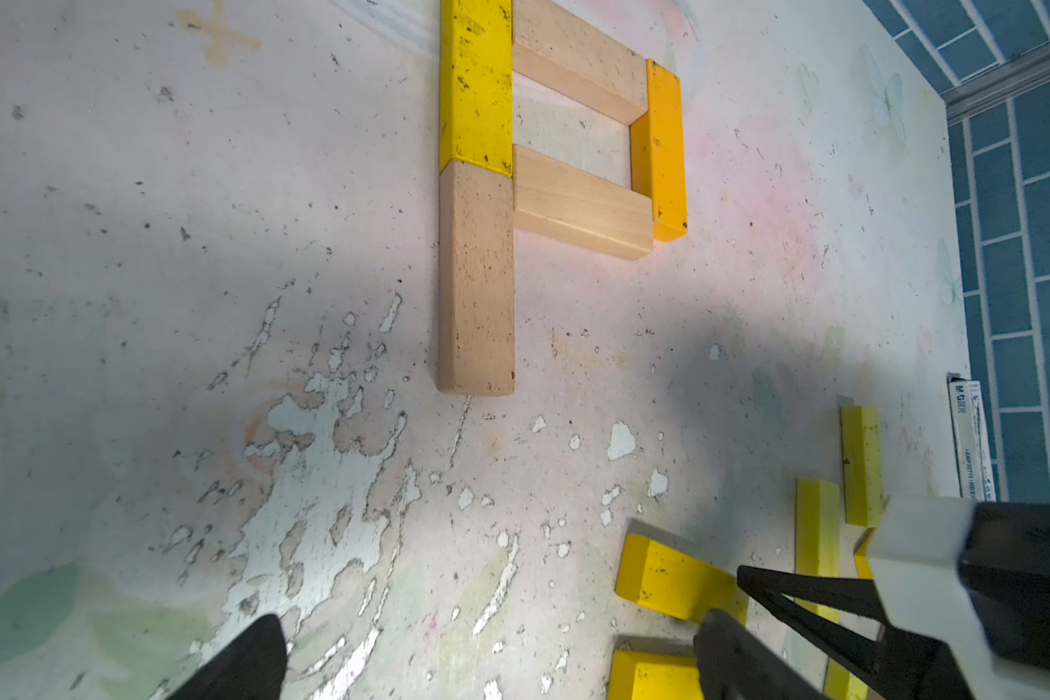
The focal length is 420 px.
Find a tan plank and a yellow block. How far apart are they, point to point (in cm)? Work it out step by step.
Tan plank: at (564, 54), depth ≈ 20.6 cm
Yellow block: at (664, 580), depth ≈ 20.7 cm
Difference in the image plane ≈ 24.7 cm
Depth difference = 20.7 - 20.6 = 0.1 cm
Total distance = √(difference in the image plane² + depth difference²) = √(24.7² + 0.1²) = 24.7 cm
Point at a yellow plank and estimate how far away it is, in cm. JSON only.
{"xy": [656, 132], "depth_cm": 23.6}
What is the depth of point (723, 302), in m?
0.277
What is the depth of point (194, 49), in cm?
13.9
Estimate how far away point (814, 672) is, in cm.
29.7
